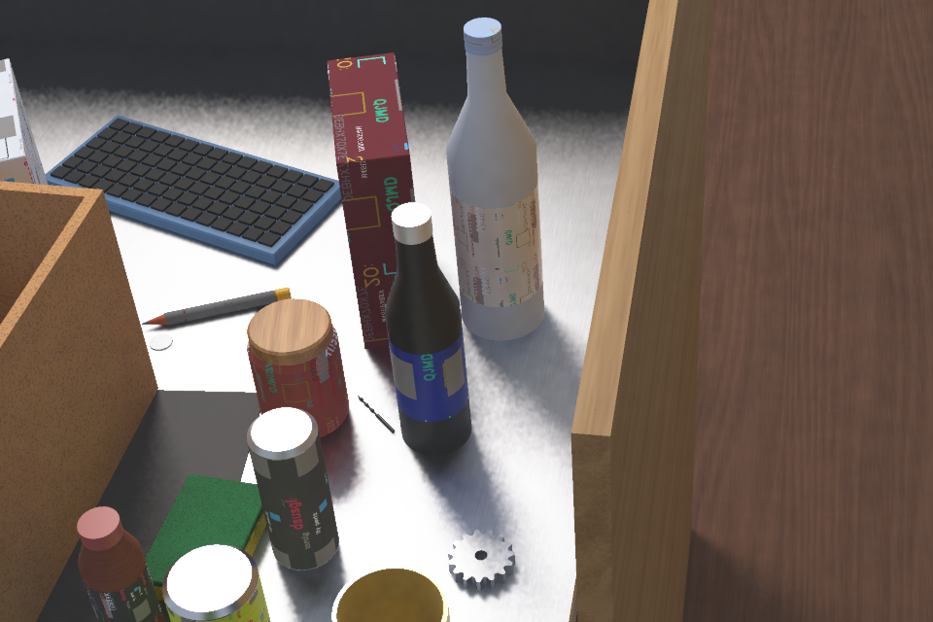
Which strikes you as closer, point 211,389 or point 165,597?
point 165,597

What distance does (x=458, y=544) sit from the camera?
1209 mm

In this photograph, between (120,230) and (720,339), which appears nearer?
(120,230)

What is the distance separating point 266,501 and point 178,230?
460 mm

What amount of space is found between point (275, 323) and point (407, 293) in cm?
14.1

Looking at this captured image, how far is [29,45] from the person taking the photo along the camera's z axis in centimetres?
184.8

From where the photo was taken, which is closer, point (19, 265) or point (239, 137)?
point (19, 265)

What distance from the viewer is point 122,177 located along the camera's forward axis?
1606 mm

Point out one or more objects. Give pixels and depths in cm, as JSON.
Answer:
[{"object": "coin", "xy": [160, 342], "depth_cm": 142.6}, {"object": "bottle", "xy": [115, 570], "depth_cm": 110.7}]

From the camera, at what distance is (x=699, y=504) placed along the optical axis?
2.29m

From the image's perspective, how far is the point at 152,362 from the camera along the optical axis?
4.627ft

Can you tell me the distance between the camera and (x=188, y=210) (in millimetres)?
1551

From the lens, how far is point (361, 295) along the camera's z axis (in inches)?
53.56

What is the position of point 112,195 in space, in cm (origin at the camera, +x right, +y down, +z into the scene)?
(-36.1, -11.7, 158.3)

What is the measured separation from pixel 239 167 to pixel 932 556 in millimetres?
1172

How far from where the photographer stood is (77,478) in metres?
1.24

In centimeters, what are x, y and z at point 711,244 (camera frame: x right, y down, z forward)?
(43.2, -11.7, 273.5)

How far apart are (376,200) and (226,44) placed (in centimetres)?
59.6
